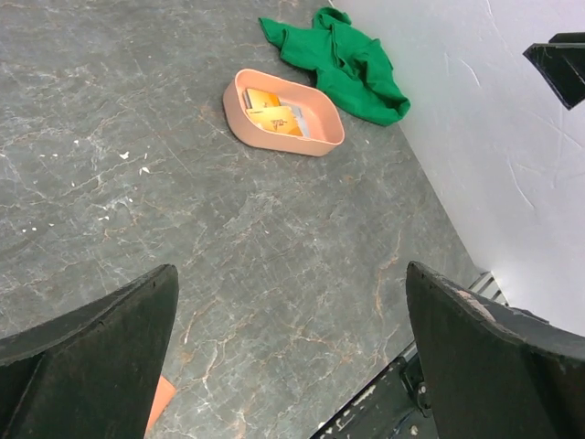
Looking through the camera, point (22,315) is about 306 millimetres away.
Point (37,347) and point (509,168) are 832 millimetres apart.
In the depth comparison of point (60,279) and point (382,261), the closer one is point (60,279).
